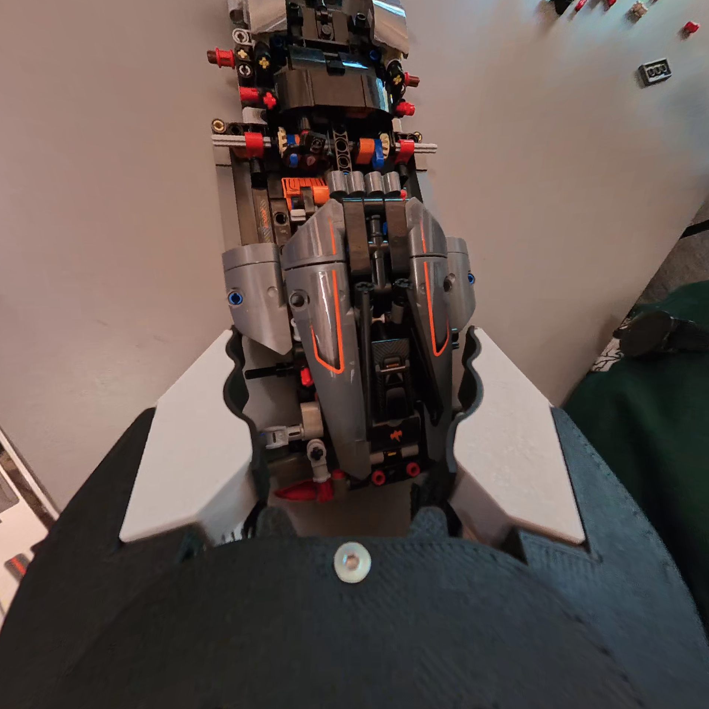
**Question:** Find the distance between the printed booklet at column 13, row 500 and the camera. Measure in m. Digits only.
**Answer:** 0.133

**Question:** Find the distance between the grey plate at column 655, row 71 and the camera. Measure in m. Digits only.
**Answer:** 0.251

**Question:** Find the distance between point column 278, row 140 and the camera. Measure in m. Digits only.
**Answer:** 0.142

